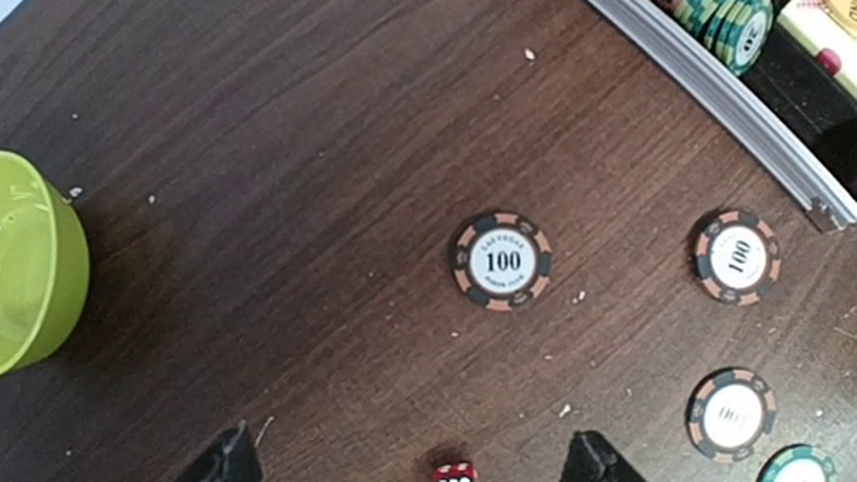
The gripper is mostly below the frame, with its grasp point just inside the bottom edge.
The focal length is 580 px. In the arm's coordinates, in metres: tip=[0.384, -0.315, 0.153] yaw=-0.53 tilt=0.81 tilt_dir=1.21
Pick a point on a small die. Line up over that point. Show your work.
Small die: at (455, 481)
Spot straight below the gripper: (469, 414)
Gap right in the image ≈ -0.005 m
Gap up in the image ≈ -0.026 m
Image right, in the arm's axes = (cos(yaw), sin(yaw)) = (cos(-0.53), sin(-0.53)) = (0.863, -0.506)
Image up, in the arm's axes = (-sin(yaw), cos(yaw)) = (0.506, 0.863)
Move = gap right × image right + gap up × image up = -0.005 × (0.863, -0.506) + (-0.026) × (0.506, 0.863) = (-0.017, -0.020) m
New position = tip + move = (0.384, -0.315) + (-0.017, -0.020) = (0.367, -0.335) m
Length of the move = √((-0.017)² + (-0.020)²) = 0.026 m
Lined up before moving (within 0.02 m)? 0.026 ≥ 0.02, so no
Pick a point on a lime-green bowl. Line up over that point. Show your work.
Lime-green bowl: at (4, 262)
Spot straight below the gripper: (469, 414)
Gap right in the image ≈ -0.251 m
Gap up in the image ≈ 0.059 m
Image right, in the arm's axes = (cos(yaw), sin(yaw)) = (cos(-0.53), sin(-0.53)) = (0.863, -0.506)
Image up, in the arm's axes = (-sin(yaw), cos(yaw)) = (0.506, 0.863)
Move = gap right × image right + gap up × image up = -0.251 × (0.863, -0.506) + 0.059 × (0.506, 0.863) = (-0.187, 0.178) m
New position = tip + move = (0.384, -0.315) + (-0.187, 0.178) = (0.197, -0.137) m
Length of the move = √((-0.187)² + 0.178²) = 0.258 m
Lined up before moving (within 0.02 m)? 0.258 ≥ 0.02, so no
